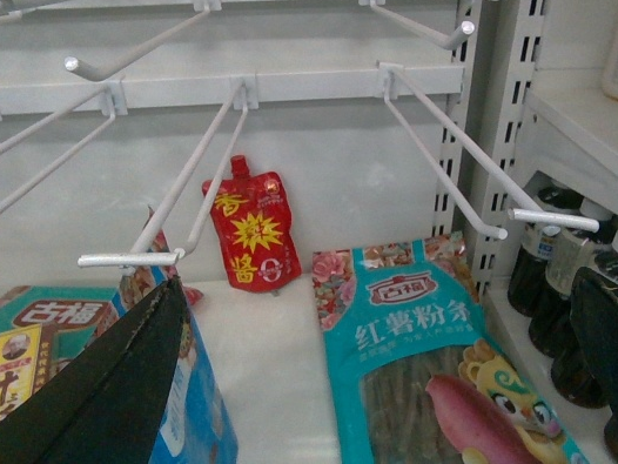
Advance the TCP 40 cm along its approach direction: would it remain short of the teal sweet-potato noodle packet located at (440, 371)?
No
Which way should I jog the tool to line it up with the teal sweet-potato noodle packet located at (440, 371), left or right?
Right
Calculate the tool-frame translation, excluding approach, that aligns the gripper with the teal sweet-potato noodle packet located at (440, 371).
9.0 cm to the right, 28.8 cm down
